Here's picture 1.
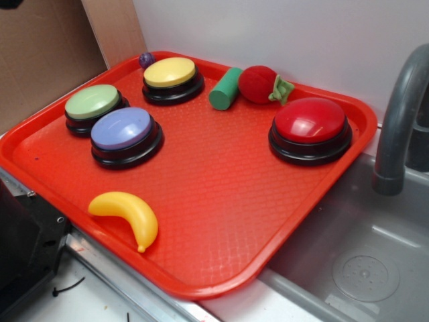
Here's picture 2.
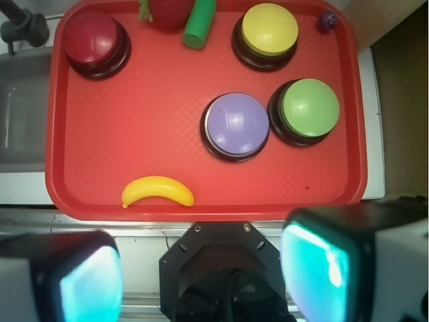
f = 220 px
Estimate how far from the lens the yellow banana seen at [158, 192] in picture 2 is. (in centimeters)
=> 25.8cm
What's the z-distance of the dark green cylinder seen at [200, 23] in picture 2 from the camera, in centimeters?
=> 26.3cm
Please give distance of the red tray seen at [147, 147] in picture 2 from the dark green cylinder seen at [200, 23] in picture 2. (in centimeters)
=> 16.7cm
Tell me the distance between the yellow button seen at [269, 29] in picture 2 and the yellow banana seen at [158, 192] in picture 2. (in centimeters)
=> 23.4cm
